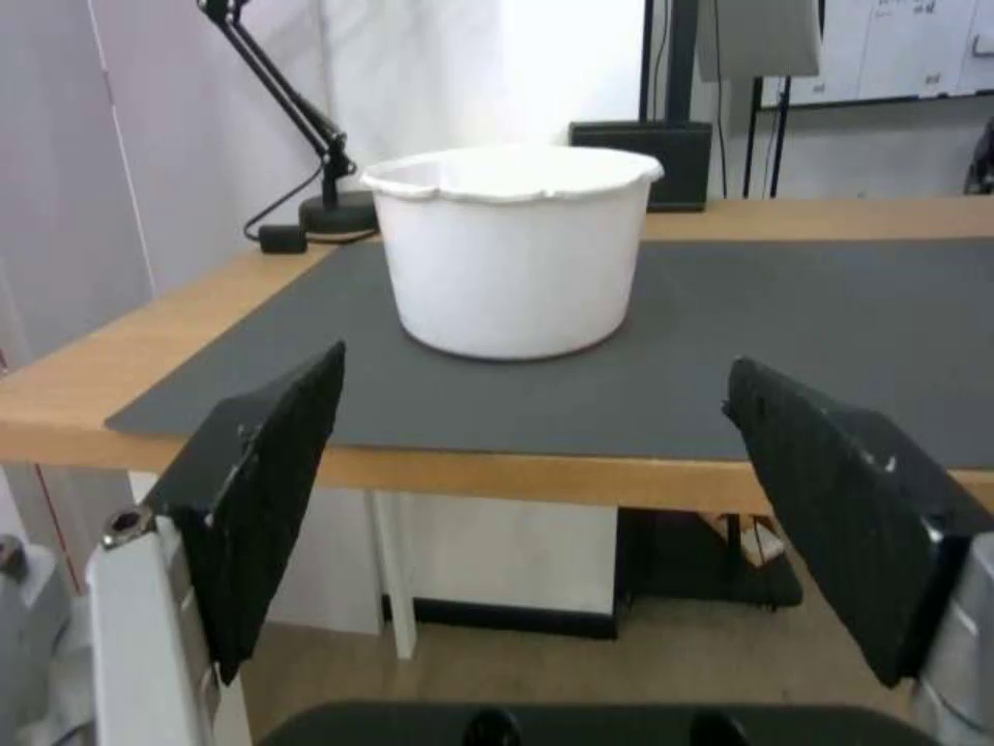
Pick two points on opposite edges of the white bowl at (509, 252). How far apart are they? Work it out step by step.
Real size ~ 18.6 cm
Edge pixels: (386, 252), (636, 252)
Size in pixels = 636 - 386 = 250 px
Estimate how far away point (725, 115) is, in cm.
272.2
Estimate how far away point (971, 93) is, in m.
2.473
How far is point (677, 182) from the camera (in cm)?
74.8
